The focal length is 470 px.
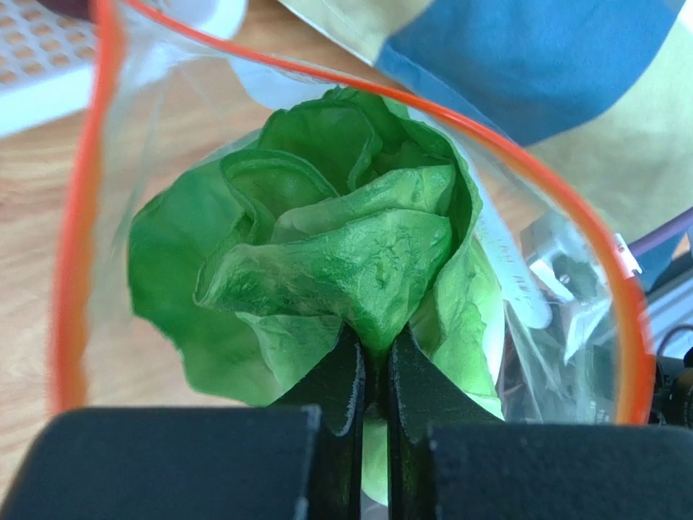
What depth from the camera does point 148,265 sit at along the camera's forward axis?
0.496 feet

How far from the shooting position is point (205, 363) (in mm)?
149

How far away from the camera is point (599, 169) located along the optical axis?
411mm

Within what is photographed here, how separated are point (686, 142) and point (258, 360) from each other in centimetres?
42.5

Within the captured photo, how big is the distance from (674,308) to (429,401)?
656 millimetres

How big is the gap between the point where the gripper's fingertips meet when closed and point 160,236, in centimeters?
7.4

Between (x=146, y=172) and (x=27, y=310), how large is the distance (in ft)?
0.385

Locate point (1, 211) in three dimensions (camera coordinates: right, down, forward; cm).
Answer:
(-21.7, -3.1, 31.0)

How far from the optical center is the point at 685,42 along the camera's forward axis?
1.115 feet

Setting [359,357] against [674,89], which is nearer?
[359,357]

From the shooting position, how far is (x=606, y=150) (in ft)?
1.278

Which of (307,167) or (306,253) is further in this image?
(307,167)

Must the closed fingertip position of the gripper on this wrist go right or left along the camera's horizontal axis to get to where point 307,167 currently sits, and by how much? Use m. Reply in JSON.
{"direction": "left", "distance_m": 0.022}

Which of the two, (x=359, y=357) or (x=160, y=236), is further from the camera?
(x=160, y=236)

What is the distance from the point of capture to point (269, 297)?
4.90 inches

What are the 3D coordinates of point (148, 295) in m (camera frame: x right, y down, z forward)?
(-0.062, 0.011, 0.151)

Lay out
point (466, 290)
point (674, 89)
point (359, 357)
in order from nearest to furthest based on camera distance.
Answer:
point (359, 357) → point (466, 290) → point (674, 89)

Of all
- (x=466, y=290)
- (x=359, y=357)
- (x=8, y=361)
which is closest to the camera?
(x=359, y=357)

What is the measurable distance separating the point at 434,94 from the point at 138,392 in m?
0.320

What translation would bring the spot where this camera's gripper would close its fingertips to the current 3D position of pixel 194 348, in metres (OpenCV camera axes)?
(-0.058, 0.007, 0.001)

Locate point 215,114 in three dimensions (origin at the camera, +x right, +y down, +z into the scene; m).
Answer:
(-0.093, -0.104, 0.344)

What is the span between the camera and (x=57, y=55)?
0.315m

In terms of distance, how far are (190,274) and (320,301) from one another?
5.1cm

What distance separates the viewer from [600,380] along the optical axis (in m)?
0.261

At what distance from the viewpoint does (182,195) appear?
149 mm

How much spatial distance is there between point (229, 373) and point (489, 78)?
306 millimetres

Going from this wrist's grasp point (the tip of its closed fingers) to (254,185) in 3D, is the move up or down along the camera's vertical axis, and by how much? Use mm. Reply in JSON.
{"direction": "up", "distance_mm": 42}
